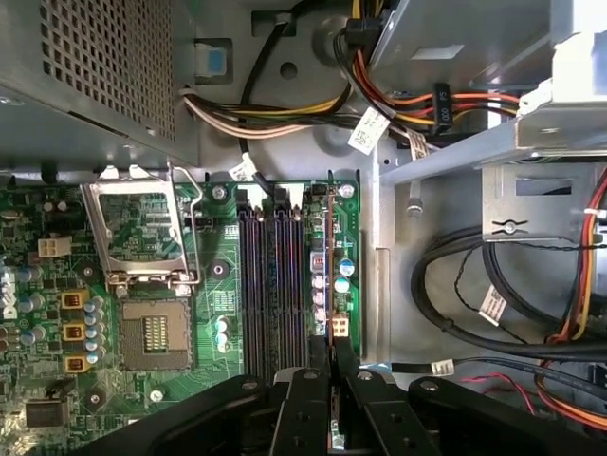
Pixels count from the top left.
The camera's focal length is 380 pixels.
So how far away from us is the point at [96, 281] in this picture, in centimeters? Roughly 21.4 centimeters from the viewpoint.
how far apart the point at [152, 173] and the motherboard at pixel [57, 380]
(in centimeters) That's roughly 13.7 centimeters.
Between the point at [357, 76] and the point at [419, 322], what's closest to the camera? The point at [357, 76] is closer.
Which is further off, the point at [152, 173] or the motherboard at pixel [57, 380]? The motherboard at pixel [57, 380] is farther.
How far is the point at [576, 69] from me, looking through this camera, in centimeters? About 6.7 centimeters from the camera.
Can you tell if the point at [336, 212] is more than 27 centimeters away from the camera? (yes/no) No
